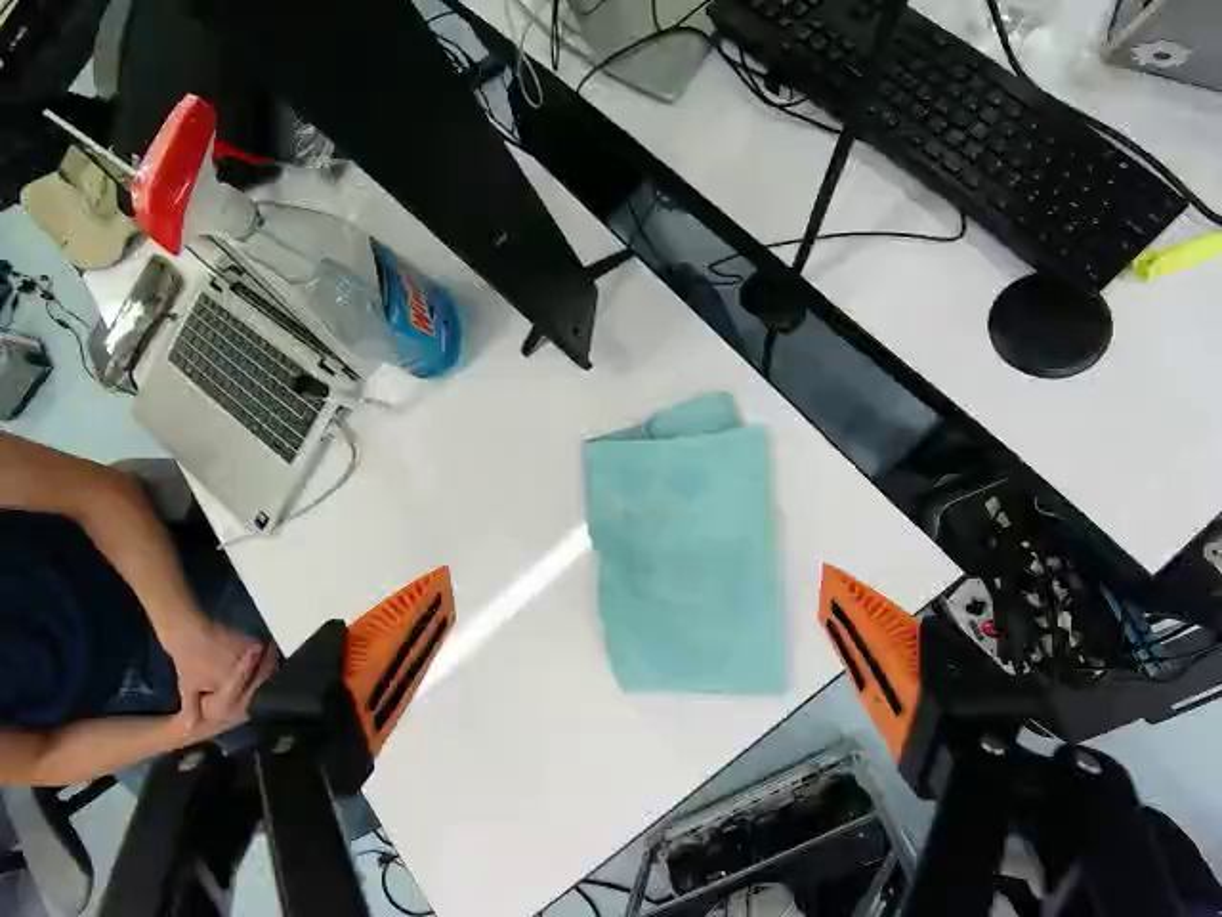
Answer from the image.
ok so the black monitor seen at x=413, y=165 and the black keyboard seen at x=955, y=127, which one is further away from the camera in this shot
black keyboard
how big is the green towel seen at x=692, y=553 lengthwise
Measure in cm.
26.2
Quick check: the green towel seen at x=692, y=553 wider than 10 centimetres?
Yep.
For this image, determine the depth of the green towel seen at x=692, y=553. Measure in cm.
41.1
